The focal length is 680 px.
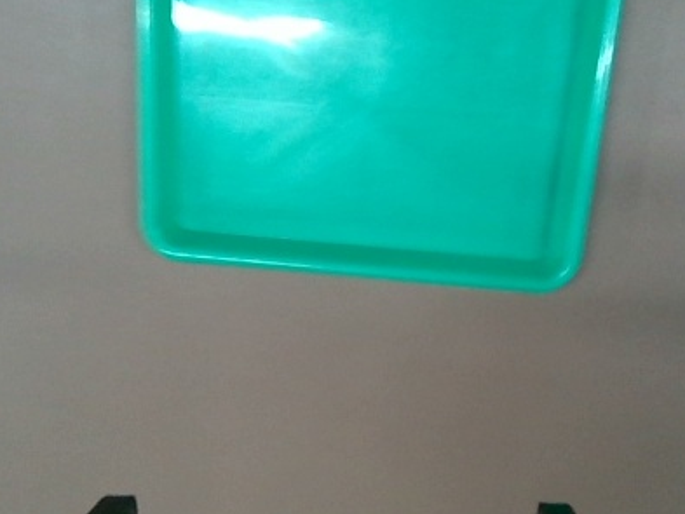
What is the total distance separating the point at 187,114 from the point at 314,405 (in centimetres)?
26.0

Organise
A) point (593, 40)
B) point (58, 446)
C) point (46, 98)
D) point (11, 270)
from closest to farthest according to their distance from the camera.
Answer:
point (593, 40) < point (46, 98) < point (11, 270) < point (58, 446)

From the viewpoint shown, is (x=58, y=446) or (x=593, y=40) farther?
(x=58, y=446)

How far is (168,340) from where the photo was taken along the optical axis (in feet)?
1.896

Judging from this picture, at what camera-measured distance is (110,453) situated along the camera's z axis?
2.006 feet

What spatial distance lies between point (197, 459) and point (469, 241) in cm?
30.9

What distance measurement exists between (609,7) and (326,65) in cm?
20.2

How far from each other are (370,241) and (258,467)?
23.1 centimetres

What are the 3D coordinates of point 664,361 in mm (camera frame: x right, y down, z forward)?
(267, 86, 540)

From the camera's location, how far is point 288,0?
50.1 centimetres

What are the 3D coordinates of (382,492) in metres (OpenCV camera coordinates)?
(0.036, 0.210, 0.594)

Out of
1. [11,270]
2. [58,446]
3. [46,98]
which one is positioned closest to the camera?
[46,98]

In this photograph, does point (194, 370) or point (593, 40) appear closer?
point (593, 40)

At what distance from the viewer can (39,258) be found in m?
0.572

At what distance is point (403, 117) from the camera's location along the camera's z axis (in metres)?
0.513

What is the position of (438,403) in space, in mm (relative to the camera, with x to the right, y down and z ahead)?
(82, 125, 567)

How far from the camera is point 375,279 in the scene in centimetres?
54.6

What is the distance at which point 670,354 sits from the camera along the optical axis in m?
0.538

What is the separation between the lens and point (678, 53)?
0.483m

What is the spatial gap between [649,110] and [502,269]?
0.160 metres

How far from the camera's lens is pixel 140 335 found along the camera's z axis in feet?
1.902

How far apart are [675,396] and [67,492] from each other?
0.549 metres
